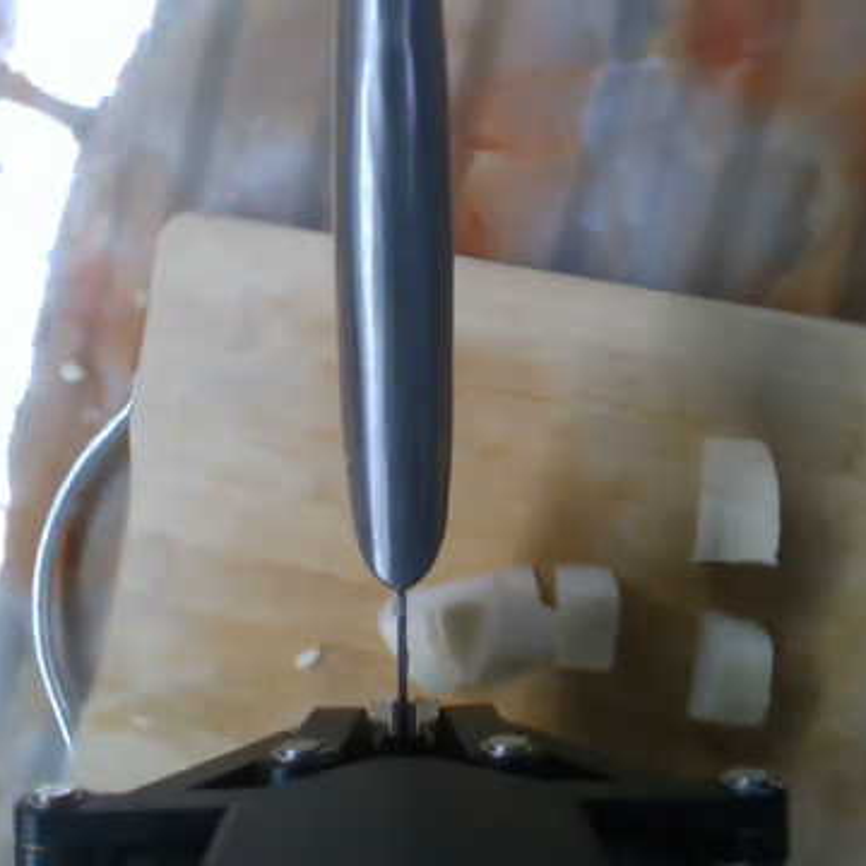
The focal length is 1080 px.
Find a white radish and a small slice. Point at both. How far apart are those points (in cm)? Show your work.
White radish: at (585, 580), depth ≈ 29.4 cm
Small slice: at (739, 479), depth ≈ 28.0 cm
Difference in the image plane ≈ 4.7 cm
Depth difference = 29.4 − 28.0 = 1.4 cm
Total distance = √(difference in the image plane² + depth difference²) = √(4.7² + 1.4²) = 4.9 cm
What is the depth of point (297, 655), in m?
0.323
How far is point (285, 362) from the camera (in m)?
0.318
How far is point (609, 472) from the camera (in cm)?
30.4
